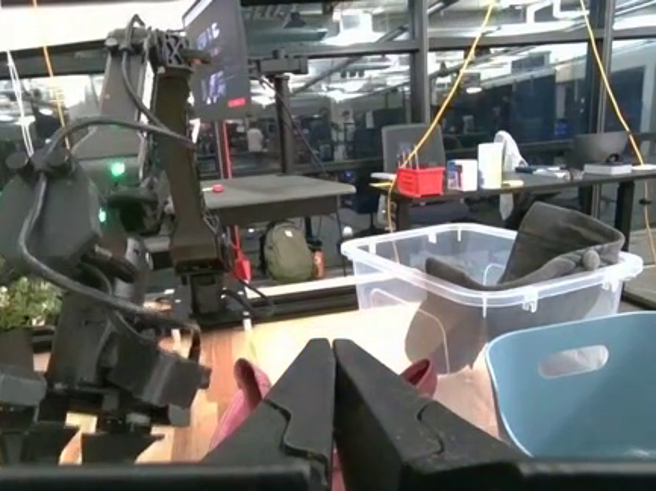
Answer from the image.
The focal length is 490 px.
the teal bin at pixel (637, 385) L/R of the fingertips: right
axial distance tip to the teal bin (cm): 23.1
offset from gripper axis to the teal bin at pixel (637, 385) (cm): right by 26.0; down by 16.1
